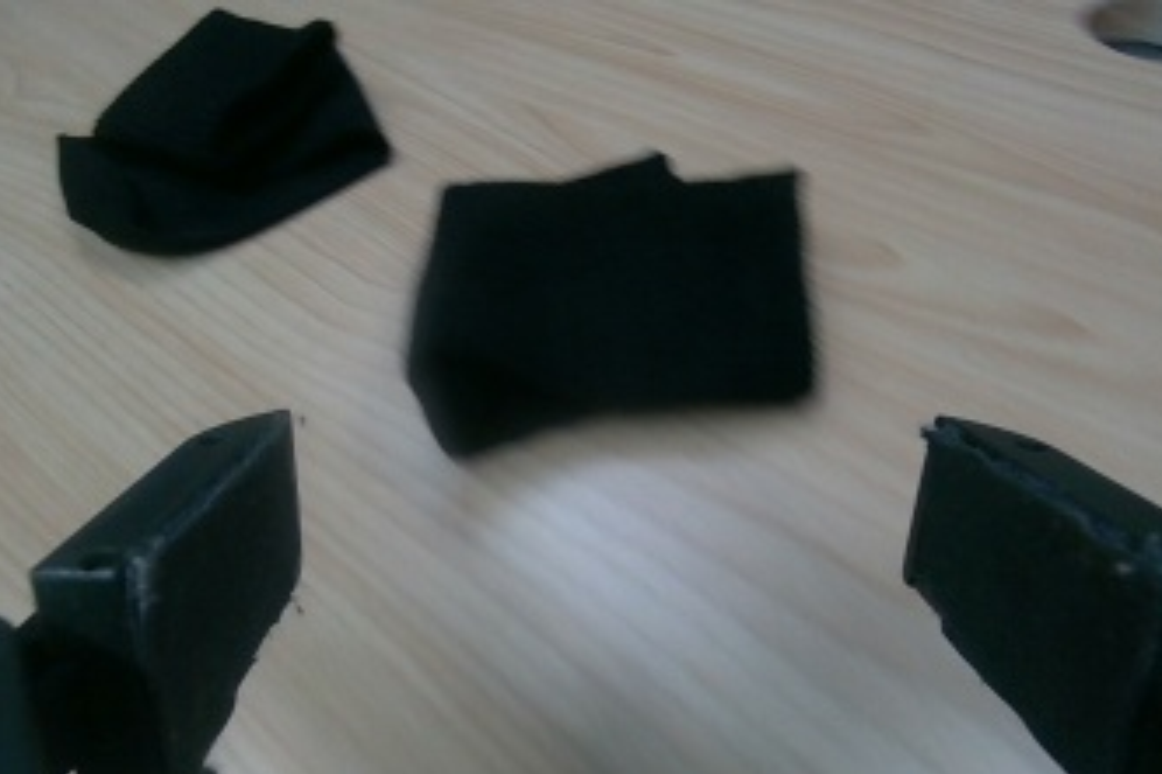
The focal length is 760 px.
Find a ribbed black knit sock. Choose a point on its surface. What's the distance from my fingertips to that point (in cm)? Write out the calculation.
Where the fingertips would meet: pixel (587, 464), depth ≈ 11.2 cm
Ribbed black knit sock: pixel (236, 134), depth ≈ 24.3 cm
Ahead = object depth - fingertip depth = 24.3 - 11.2 = 13.1 cm
Right of the fingertips ≈ -10.2 cm
Down from the fingertips ≈ -9.8 cm
Straight-line distance = √(ahead² + right² + down²) = √(13.1² + (-10.2)² + (-9.8)²) = 19.3 cm
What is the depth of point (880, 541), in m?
0.166
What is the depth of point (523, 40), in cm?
30.6
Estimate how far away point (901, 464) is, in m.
0.177
